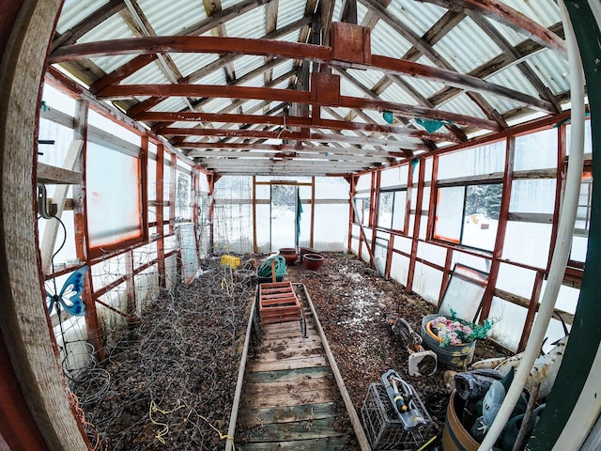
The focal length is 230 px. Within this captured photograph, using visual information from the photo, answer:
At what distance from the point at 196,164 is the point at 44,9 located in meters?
7.34

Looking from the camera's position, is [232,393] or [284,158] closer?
[232,393]

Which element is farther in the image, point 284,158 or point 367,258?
point 367,258

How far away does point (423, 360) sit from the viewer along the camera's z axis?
10.9 ft

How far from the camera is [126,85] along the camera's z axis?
110 inches

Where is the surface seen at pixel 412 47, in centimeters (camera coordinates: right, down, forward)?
(156, -247, 314)

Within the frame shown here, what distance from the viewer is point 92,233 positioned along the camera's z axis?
127 inches

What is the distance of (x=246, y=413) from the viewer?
2.64 metres

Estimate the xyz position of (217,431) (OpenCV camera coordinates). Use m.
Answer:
(-0.89, 2.20, 2.42)

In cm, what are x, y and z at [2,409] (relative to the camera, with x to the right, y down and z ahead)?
(-55, 34, 42)

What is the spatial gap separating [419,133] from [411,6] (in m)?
1.87

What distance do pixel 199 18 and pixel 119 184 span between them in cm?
280

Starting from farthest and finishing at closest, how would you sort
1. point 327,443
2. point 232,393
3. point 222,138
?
1. point 222,138
2. point 232,393
3. point 327,443

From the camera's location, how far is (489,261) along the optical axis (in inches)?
165

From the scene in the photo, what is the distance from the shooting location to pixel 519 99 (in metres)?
2.65

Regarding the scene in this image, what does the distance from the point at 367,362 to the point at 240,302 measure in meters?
3.10

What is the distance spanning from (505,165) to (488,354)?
10.6ft

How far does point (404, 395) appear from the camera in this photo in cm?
232

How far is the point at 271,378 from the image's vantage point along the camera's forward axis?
10.3 ft

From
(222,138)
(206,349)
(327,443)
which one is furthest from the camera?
(222,138)

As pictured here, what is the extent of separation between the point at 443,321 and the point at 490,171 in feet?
9.62

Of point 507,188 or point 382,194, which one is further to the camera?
point 382,194

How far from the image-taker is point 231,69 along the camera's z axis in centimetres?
351
